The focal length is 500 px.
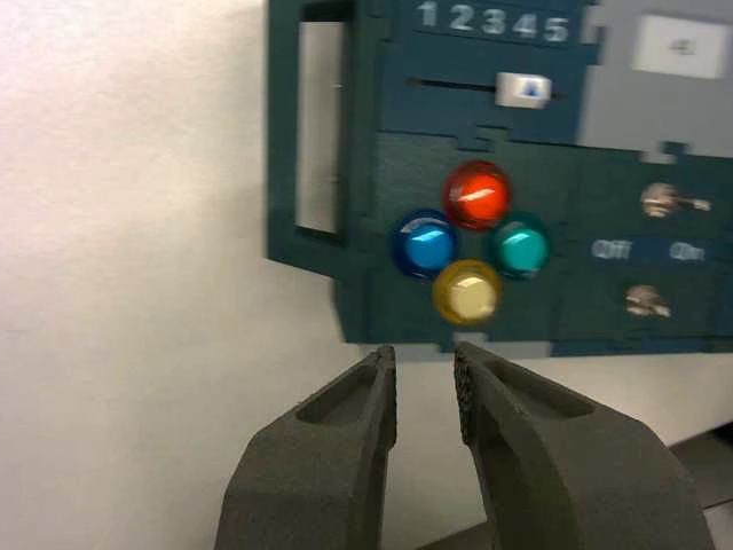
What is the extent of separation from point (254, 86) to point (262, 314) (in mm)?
139

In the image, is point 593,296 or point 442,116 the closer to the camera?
point 442,116

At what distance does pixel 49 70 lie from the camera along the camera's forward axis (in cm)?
27.3

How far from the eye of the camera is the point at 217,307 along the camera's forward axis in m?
0.318

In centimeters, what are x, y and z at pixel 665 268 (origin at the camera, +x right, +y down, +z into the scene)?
(16.5, -0.3, 26.4)

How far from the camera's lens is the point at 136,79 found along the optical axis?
28.0 cm

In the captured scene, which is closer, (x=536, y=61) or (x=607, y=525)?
(x=607, y=525)

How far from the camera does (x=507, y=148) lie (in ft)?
0.760

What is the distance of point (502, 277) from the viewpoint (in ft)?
0.822

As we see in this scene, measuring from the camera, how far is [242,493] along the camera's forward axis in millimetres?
71

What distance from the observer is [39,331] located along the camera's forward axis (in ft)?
1.001

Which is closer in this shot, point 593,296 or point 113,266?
point 593,296

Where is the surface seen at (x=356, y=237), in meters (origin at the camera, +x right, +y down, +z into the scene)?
(-0.004, -0.017, 0.235)

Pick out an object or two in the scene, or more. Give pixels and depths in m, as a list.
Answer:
- coloured buttons [477,195]: 0.224 m

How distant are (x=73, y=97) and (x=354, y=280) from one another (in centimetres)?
18.7

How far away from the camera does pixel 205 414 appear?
335 millimetres

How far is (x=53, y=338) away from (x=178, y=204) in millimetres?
112

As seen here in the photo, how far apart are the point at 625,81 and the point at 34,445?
0.402 meters
